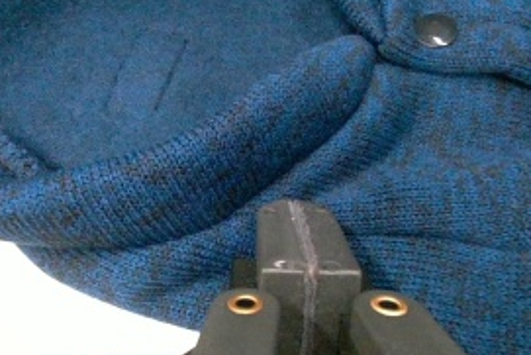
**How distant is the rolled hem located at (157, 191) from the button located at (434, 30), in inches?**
About 4.0 inches, straight-line.

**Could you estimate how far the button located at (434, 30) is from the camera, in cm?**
Roughly 13.6 centimeters.

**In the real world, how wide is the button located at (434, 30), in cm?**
Close to 1.3 centimeters.

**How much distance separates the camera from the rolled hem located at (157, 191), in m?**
Looks like 0.101 meters.

